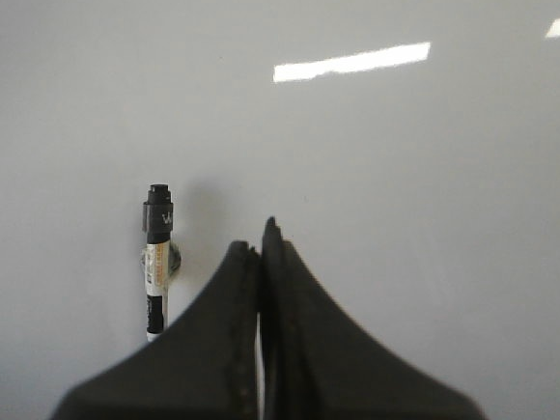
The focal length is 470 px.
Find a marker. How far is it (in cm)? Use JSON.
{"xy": [158, 207], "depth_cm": 33.4}
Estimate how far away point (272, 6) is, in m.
0.35
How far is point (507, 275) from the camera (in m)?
0.37
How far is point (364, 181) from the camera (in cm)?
36.4
